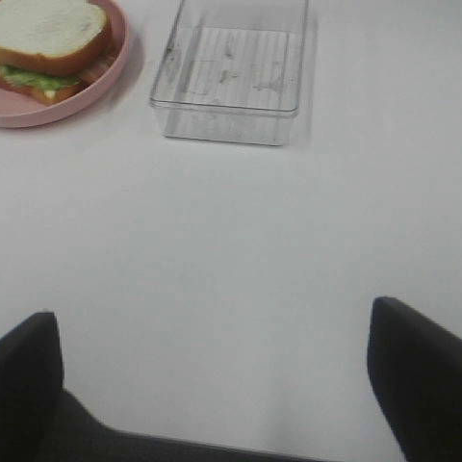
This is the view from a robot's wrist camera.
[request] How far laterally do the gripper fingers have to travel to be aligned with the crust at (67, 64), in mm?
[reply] Left 123 mm.
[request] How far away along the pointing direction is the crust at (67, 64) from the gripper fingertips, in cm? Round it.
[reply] 38 cm.
